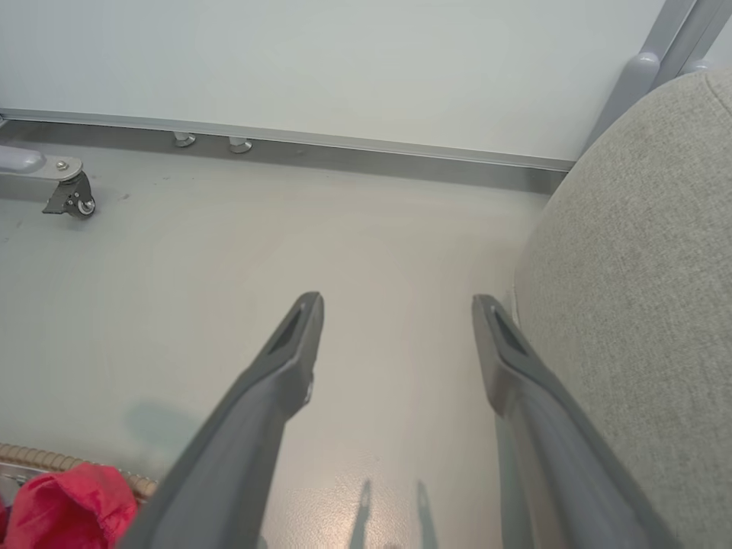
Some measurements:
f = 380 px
Question: Guess how far the surface at (617, 100) is from the lens. (Unit: inches) Answer in JSON.
Answer: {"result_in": 18}

Question: Compute the norm of the vector from the surface at (601, 504) to the surface at (396, 439). (Unit: inches) Answer in JSON.
Answer: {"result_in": 14}

Question: Can you measure the surface at (207, 85) to the surface at (183, 23)? (Unit: inches) Answer in JSON.
Answer: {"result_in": 3}

Question: How far is the surface at (372, 201) from me, looking through this camera? (Unit: inches) Answer in JSON.
Answer: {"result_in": 23}

Question: Tell me how far it is between the surface at (403, 143) and the surface at (617, 100). (Unit: inches) Answer in JSON.
Answer: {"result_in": 11}

Question: Identify the one closer to the camera: the surface at (396, 439) or the surface at (403, 143). Answer in JSON.
Answer: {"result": "surface at (396, 439)"}

Question: Which one is farther, camera-wise: the surface at (601, 504) or the surface at (183, 23)? Answer in JSON.
Answer: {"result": "surface at (183, 23)"}

